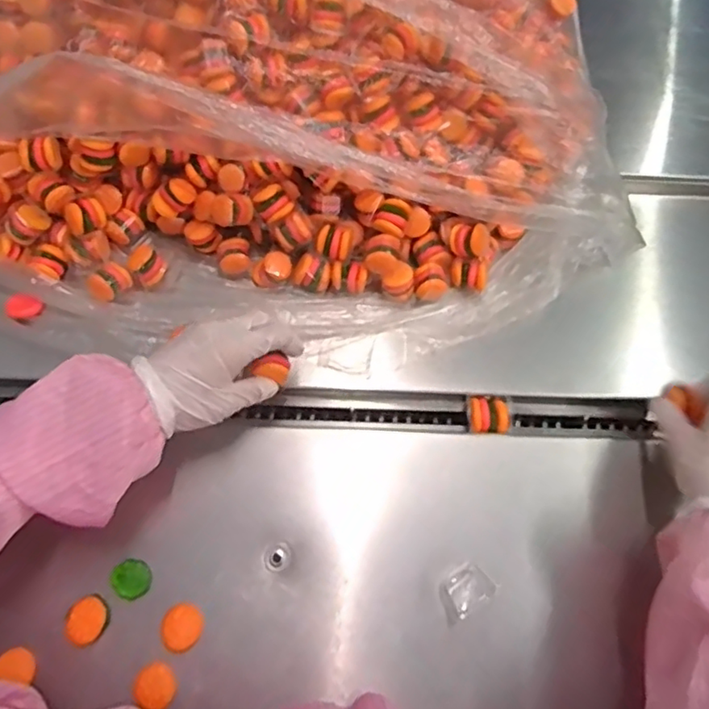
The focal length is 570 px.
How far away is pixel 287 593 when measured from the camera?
1.510 feet

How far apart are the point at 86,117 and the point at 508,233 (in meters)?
0.397

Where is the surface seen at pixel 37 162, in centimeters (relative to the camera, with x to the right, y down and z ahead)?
(-27.9, -17.0, 47.2)

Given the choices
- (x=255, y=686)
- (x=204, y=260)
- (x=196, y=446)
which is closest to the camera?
(x=255, y=686)

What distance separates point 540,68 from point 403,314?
258 mm

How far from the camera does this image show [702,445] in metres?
0.432

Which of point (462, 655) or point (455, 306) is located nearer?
point (462, 655)

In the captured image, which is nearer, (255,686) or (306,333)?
(255,686)

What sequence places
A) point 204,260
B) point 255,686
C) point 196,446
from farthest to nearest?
point 204,260, point 196,446, point 255,686

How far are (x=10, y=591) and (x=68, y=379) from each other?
197 mm

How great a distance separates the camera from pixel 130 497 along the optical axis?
469mm

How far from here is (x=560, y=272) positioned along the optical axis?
0.536m

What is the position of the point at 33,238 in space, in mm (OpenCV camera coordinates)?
(-297, -110, 510)

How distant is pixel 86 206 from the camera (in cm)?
50.2

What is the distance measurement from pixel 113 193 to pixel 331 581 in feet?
1.270

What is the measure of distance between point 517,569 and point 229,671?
0.743 feet

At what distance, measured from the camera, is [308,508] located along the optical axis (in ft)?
1.566

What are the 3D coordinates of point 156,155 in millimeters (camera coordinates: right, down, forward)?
(-179, -182, 486)

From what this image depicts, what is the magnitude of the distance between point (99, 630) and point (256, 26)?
479 millimetres

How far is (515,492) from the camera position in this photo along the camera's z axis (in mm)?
505

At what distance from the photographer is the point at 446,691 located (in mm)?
462

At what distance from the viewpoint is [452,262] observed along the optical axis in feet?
1.749

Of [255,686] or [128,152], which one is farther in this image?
[128,152]
